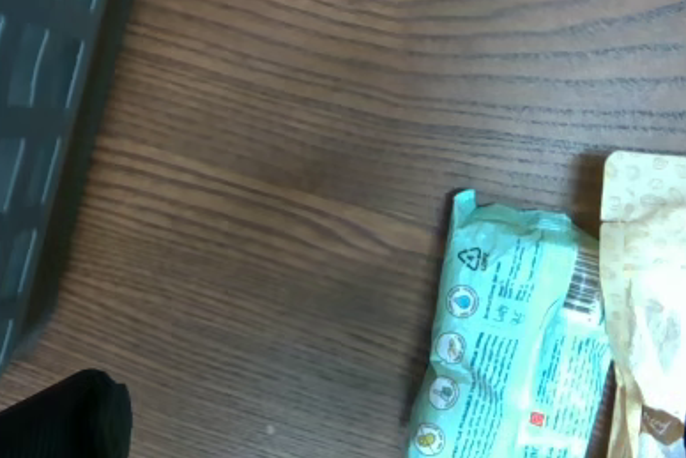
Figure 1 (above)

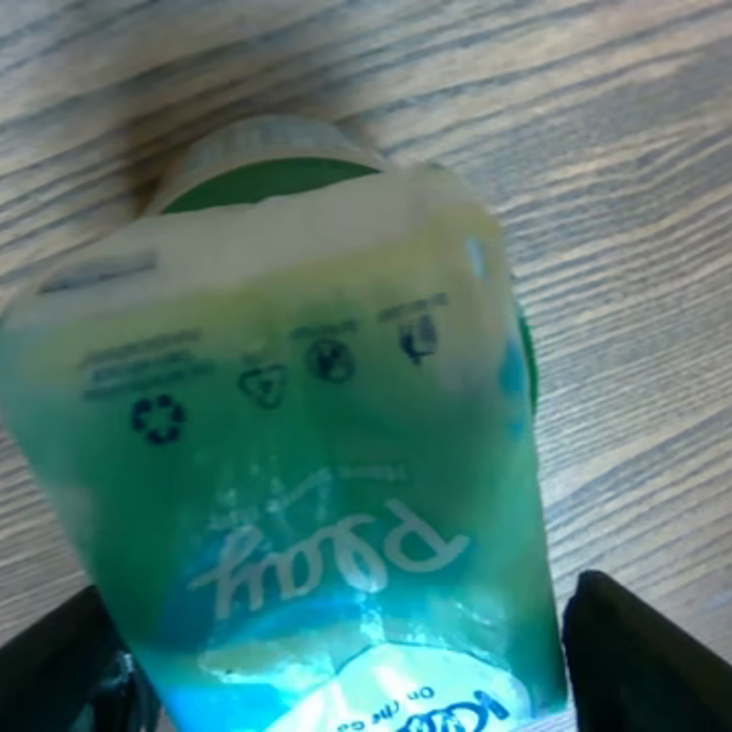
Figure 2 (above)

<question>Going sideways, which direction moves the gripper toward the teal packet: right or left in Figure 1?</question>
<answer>right</answer>
